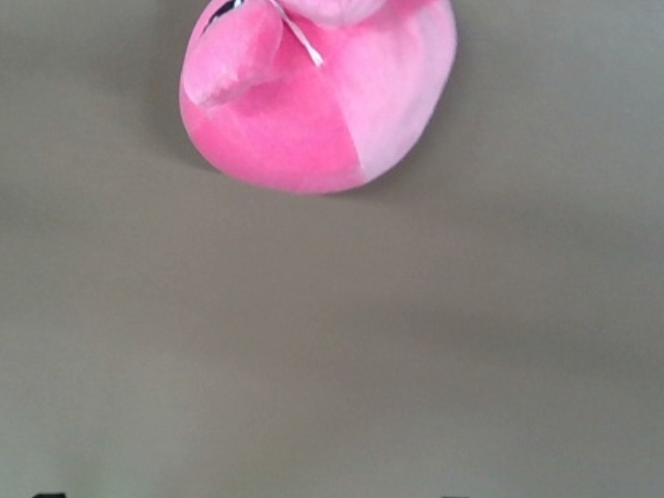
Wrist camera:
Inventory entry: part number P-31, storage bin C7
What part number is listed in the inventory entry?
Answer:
The part number listed is P-31.
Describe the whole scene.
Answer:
A pink plush toy with a lighter pink section lies on a plain grey-brown surface, partly cut off by the top of the photo. The rest of the surface is empty, apart from small dark bits at the very bottom edge that may belong to the gripper.
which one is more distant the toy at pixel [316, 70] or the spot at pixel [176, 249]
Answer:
spot at pixel [176, 249]
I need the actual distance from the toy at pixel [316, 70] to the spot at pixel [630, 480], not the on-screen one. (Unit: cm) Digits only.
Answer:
54.3
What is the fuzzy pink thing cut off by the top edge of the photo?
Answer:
It looks like a plush stuffed toy.
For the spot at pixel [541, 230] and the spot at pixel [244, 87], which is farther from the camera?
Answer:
spot at pixel [541, 230]
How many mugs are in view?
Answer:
None are visible.
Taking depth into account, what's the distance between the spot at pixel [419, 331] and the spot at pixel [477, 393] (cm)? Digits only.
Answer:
9.0
